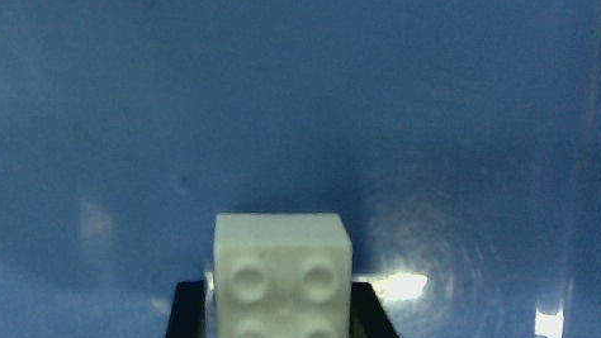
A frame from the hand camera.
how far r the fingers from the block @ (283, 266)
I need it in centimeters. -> 2.6 centimeters
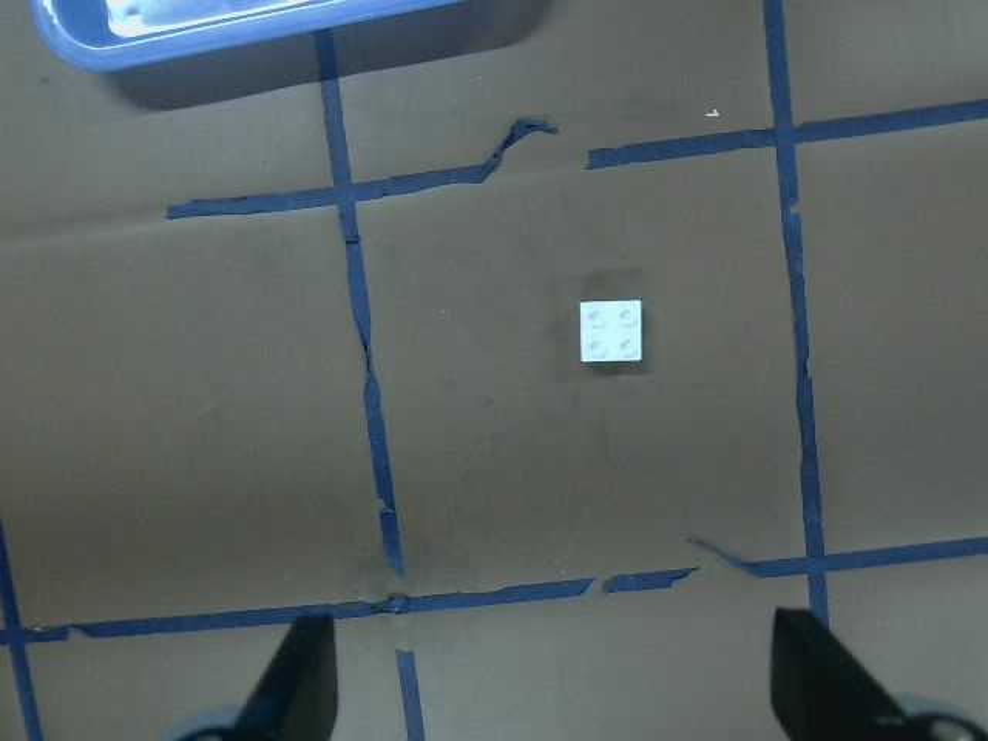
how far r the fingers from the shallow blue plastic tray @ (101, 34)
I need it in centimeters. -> 39.4 centimeters
